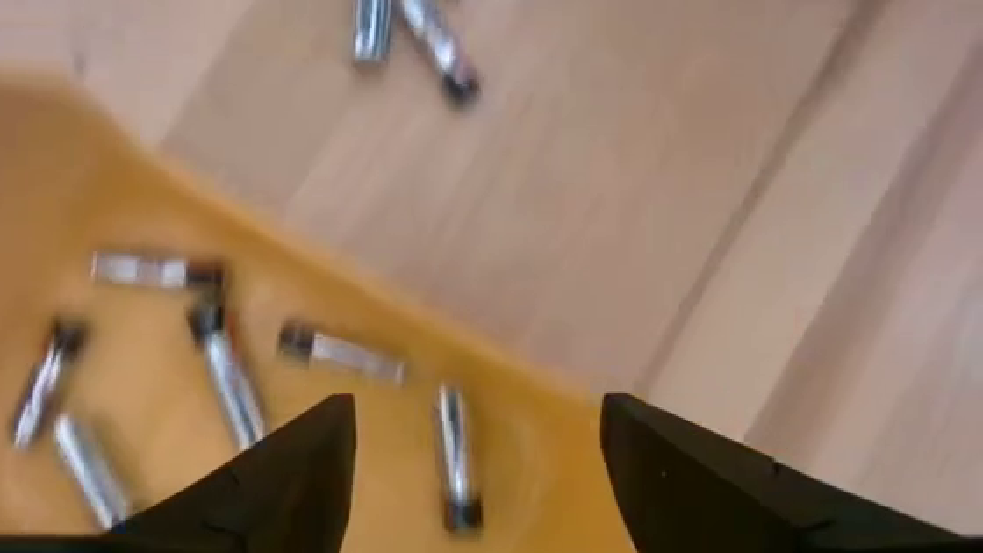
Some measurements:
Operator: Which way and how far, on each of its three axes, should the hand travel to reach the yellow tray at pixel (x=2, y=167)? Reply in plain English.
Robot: 5.9 in to the left, 1.6 in up and 3.7 in forward, gripper frame.
